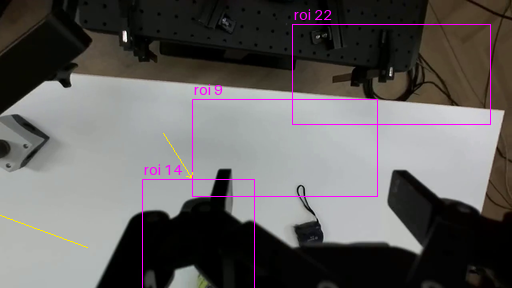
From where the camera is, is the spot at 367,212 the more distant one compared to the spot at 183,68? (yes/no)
No.
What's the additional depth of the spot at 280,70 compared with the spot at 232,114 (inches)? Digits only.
29.3
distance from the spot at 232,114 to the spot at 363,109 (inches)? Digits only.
12.3
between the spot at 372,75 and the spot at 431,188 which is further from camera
spot at 431,188
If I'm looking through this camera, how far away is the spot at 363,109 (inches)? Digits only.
27.4
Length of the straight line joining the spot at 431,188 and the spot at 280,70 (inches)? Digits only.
33.5
